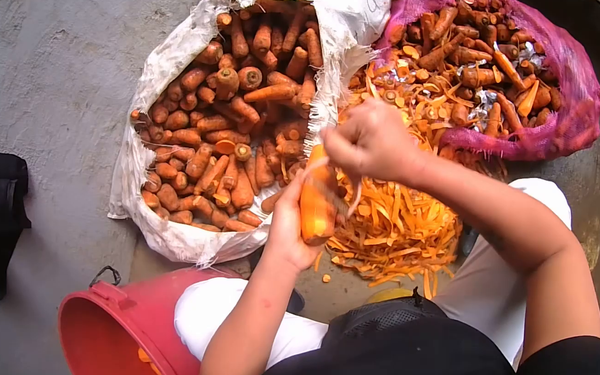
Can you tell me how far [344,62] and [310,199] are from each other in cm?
49.1

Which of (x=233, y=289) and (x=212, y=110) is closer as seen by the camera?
(x=233, y=289)

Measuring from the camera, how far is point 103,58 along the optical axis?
0.58 metres

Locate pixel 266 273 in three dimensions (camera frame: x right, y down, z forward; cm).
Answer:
(-3.8, 9.7, 30.7)

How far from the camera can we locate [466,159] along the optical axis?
29.11 inches

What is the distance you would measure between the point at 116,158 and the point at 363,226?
795 millimetres

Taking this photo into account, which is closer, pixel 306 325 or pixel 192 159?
pixel 306 325

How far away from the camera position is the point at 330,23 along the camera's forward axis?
58.7 cm

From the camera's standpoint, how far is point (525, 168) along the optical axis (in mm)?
697

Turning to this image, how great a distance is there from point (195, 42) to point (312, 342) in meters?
0.73

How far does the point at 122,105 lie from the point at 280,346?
80.1cm

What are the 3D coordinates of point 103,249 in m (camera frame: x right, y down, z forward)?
(-0.735, 0.219, 0.842)

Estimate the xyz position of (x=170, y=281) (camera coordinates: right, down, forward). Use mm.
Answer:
(-336, 238, 640)

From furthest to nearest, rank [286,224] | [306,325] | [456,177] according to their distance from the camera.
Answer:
[306,325]
[286,224]
[456,177]

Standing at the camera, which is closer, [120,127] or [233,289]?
[233,289]

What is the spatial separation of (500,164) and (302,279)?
2.408 ft

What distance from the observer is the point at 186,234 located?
0.75 metres

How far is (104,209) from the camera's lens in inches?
31.10

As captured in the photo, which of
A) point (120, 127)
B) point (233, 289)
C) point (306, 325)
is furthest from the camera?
point (120, 127)

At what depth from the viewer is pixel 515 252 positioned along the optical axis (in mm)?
230

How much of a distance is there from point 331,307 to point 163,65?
0.87m

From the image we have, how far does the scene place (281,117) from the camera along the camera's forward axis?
844mm

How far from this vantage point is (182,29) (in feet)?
2.14
